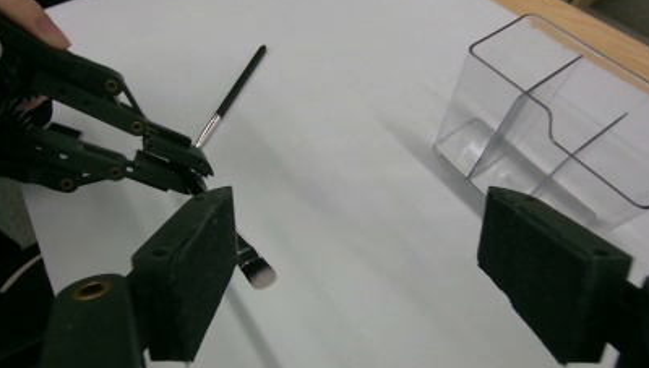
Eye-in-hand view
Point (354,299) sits 239 mm from the camera.
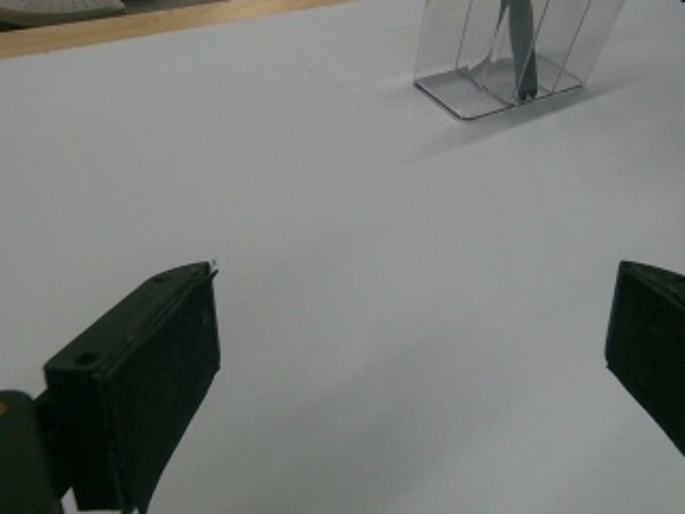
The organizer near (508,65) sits 279 mm from the camera.
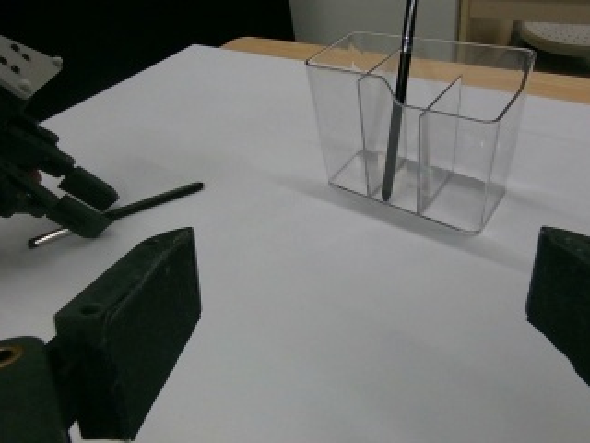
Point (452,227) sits 264 mm from the camera.
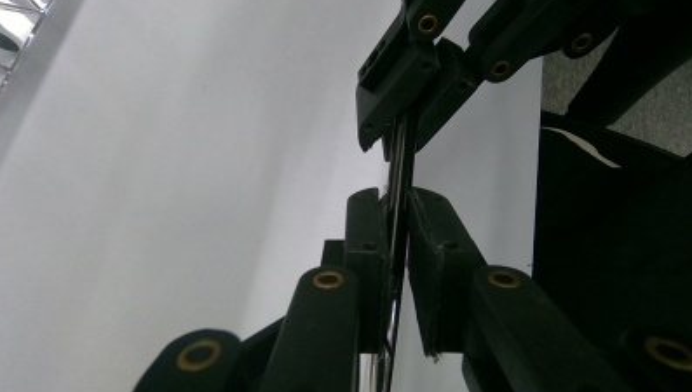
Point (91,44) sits 224 mm from the camera.
